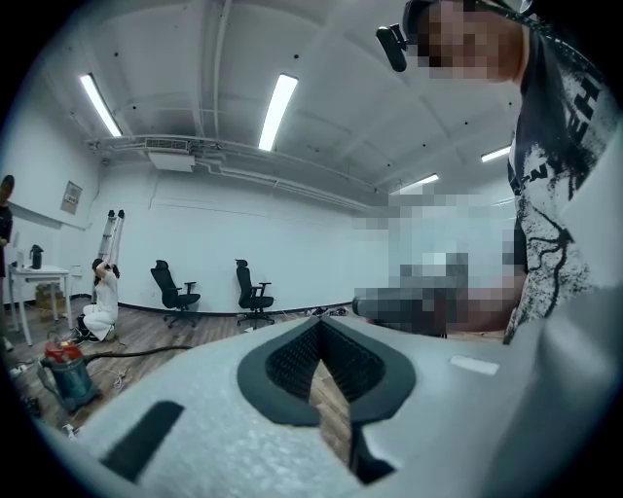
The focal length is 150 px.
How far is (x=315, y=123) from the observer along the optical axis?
2318 mm

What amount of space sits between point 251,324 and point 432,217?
4.844 m

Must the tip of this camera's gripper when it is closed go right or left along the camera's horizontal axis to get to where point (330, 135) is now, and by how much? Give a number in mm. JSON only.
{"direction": "right", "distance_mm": 280}

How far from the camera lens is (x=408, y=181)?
12.046 feet

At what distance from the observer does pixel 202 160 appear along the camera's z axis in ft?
6.709

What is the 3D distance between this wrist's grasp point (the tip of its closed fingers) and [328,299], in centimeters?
367.7

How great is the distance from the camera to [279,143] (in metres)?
2.829

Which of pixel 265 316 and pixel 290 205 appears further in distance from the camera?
pixel 290 205

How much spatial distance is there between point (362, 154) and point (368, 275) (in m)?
3.333

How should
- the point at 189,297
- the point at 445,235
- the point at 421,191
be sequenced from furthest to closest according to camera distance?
1. the point at 421,191
2. the point at 445,235
3. the point at 189,297

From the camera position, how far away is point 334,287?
3.664m

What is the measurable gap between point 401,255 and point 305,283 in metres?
2.992

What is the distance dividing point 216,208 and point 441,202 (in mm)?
5320

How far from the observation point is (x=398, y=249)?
14.019ft

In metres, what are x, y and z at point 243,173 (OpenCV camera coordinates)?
(-1.337, -1.343, 2.400)

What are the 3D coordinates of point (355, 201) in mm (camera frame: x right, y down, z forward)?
(981, -1114, 3539)

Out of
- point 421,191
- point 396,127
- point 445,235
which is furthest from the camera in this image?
point 421,191

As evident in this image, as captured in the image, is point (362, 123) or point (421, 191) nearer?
point (362, 123)

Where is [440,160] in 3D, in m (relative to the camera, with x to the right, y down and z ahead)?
(2.976, -2.056, 2.619)

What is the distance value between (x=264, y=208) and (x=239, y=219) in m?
0.572

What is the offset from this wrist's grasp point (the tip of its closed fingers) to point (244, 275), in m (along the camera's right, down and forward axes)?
(-1.287, 0.474, 2.348)

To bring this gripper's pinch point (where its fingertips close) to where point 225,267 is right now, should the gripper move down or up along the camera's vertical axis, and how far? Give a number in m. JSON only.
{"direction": "down", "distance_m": 0.368}

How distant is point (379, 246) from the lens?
15.209 feet

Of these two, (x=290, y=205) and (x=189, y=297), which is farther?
(x=290, y=205)

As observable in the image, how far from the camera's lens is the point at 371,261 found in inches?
172.49

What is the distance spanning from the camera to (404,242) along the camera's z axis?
4052 millimetres

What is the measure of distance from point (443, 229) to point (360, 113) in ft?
10.668
